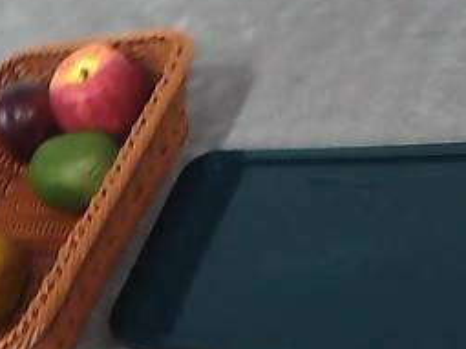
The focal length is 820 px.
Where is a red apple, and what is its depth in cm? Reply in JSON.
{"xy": [95, 88], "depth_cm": 56.8}
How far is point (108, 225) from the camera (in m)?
0.524
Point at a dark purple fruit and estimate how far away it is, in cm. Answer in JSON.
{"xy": [21, 114], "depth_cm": 60.3}
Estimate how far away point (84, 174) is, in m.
0.546
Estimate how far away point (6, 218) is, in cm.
62.3
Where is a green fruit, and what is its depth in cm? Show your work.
Pixel: (75, 169)
Opposite edges: (48, 206), (88, 132)
Span in pixels = sqrt((88 - 48)**2 + (206 - 132)**2) = 84 px
True span ~ 5.8 cm
Depth = focal length * true span / span in pixels = 820 * 5.8 / 84 = 56.6 cm
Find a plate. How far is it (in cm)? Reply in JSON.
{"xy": [377, 265], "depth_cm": 45.7}
